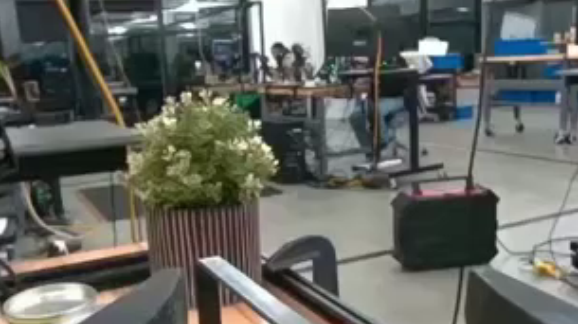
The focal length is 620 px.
camera-to-surface at (289, 146) minus camera-to-surface at (575, 275)? I need it in m. Roughly is fine.
Roughly 1.9 metres.
Camera-to-surface at (351, 222) range? I need it in m. Roughly is fine.
Roughly 4.0 metres.
How far does the surface at (175, 78) lie from the point of view of this shot? I need it in m. Roughly is fine.
Roughly 5.1 metres.
What distance is the surface at (459, 29) from the camera at? I need it in m. Roughly is fine.
Roughly 5.4 metres.
Can you measure the surface at (175, 78) to the surface at (575, 275)? I need it in m. Roughly is fine.
Roughly 3.4 metres.
what's the real distance the surface at (289, 146) to the surface at (351, 222)
I need it in m. Roughly is fine.
Roughly 1.1 metres.
